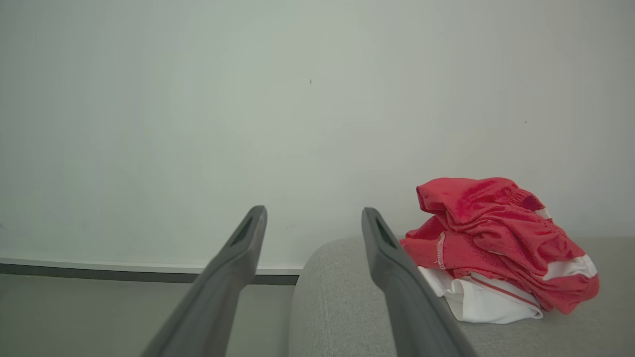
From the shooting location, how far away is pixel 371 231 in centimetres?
9.1

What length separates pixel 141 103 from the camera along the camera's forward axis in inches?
21.55

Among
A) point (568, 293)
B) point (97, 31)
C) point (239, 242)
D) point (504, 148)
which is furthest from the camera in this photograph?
point (504, 148)

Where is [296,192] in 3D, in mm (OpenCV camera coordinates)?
(-55, -16, 657)

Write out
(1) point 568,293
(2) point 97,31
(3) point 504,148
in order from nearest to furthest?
(1) point 568,293 < (2) point 97,31 < (3) point 504,148

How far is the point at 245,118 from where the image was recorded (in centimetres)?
57.1

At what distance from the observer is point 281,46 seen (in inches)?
20.24

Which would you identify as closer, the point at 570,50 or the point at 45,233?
the point at 570,50

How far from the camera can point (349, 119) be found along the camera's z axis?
0.581m

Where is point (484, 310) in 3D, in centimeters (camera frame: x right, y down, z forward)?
(17.9, 12.0, 25.0)

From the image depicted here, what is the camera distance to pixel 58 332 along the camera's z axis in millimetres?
573

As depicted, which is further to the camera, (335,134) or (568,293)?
(335,134)

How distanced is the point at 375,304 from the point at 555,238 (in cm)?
20.4

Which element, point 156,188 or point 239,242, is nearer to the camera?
point 239,242

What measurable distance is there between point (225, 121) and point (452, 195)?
0.506 m

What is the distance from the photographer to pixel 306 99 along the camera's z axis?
56.0 cm

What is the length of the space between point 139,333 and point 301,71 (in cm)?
76.2

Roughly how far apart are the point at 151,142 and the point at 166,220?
22.0 centimetres

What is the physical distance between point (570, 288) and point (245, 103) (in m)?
0.618

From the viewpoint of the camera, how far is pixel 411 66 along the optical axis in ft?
1.764

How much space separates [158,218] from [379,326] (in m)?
0.661

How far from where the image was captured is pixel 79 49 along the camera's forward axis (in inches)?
19.48

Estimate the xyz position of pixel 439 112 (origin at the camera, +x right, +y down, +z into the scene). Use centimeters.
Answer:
(29.9, -20.8, 58.1)
